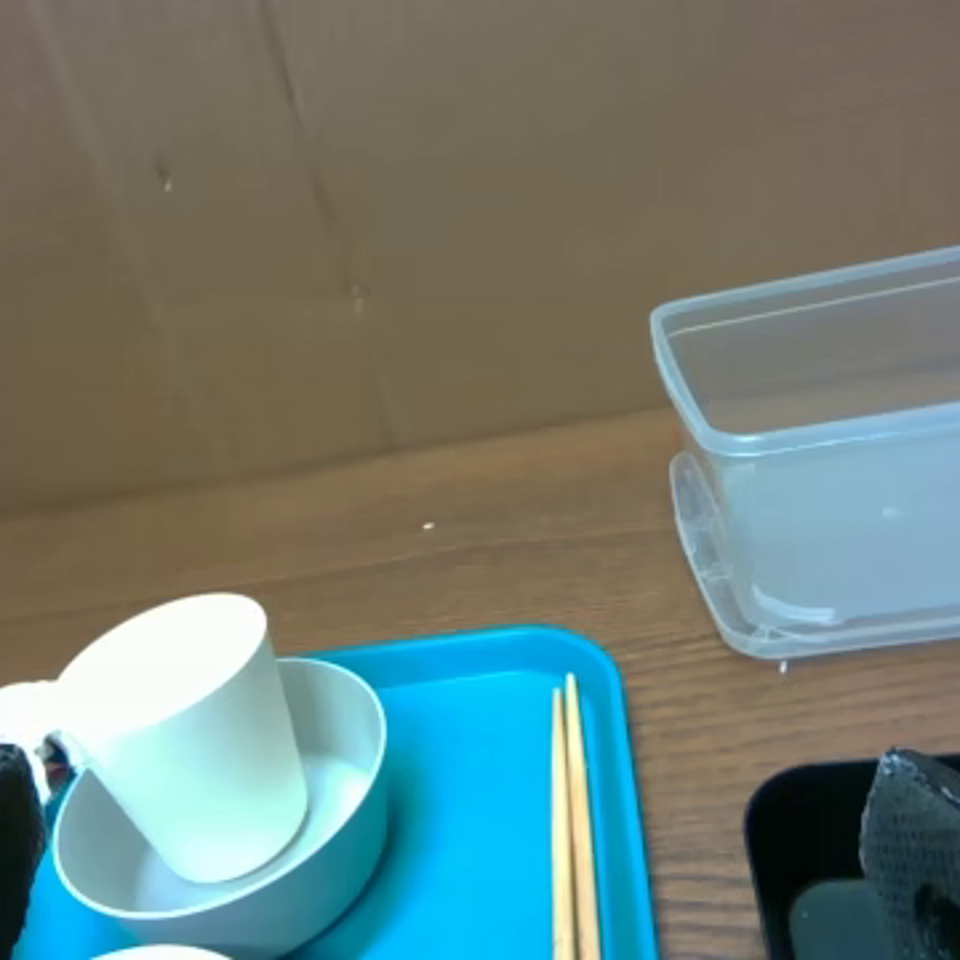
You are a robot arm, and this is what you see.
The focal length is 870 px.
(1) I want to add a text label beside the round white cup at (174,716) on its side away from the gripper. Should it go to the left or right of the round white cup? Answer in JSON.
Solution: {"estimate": "left"}
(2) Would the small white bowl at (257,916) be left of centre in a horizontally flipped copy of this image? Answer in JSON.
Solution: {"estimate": "no"}
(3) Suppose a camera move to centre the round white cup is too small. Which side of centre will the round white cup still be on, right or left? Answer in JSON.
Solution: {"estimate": "left"}
